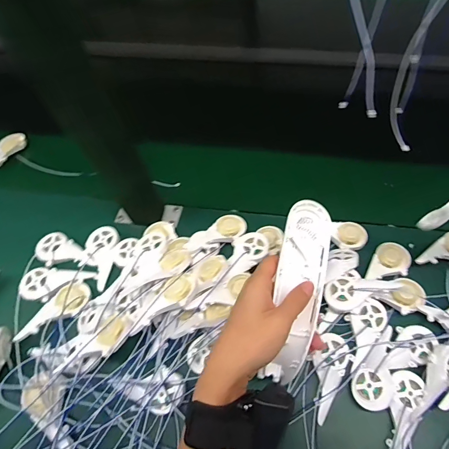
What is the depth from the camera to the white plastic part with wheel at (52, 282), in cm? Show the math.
Edge pixels: (23, 275), (94, 278)
Real size across the line of sight ~ 9.7 cm
Apparent size = sqrt((94 - 23)**2 + (278 - 275)**2) = 71 px
Focal length ~ 330 px
Depth = focal length * real size / apparent size = 330 * 9.7 / 71 = 45.1 cm
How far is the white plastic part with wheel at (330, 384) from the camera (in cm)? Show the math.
Edge pixels: (349, 348), (316, 420)
Real size across the line of sight ~ 9.2 cm
Apparent size = sqrt((349 - 316)**2 + (420 - 348)**2) = 79 px
Depth = focal length * real size / apparent size = 330 * 9.2 / 79 = 38.4 cm
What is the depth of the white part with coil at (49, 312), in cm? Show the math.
Edge pixels: (18, 342), (81, 281)
Real size across the line of sight ~ 11.3 cm
Apparent size = sqrt((81 - 18)**2 + (342 - 281)**2) = 88 px
Depth = focal length * real size / apparent size = 330 * 11.3 / 88 = 42.4 cm
